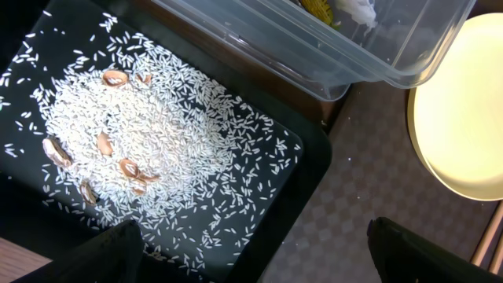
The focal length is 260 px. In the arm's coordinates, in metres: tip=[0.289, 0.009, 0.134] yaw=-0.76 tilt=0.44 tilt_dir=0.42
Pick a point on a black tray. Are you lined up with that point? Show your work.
Black tray: pixel (284, 211)
Spot straight below the gripper: (225, 170)
Error right in the picture ≈ 0.054 m
Error up in the picture ≈ -0.037 m
Picture right, in the arm's axes = (cos(yaw), sin(yaw)) = (cos(-0.76), sin(-0.76)) = (0.725, -0.689)
Picture up, in the arm's axes = (-sin(yaw), cos(yaw)) = (0.689, 0.725)
Move = error right * picture right + error up * picture up = 0.054 * (0.725, -0.689) + (-0.037) * (0.689, 0.725) = (0.014, -0.064) m
New position = tip + move = (0.289, 0.009) + (0.014, -0.064) = (0.303, -0.055) m
Distance to move = sqrt(0.014^2 + (-0.064)^2) = 0.066 m
Lined up (within 0.02 m)? 0.066 >= 0.02, so no
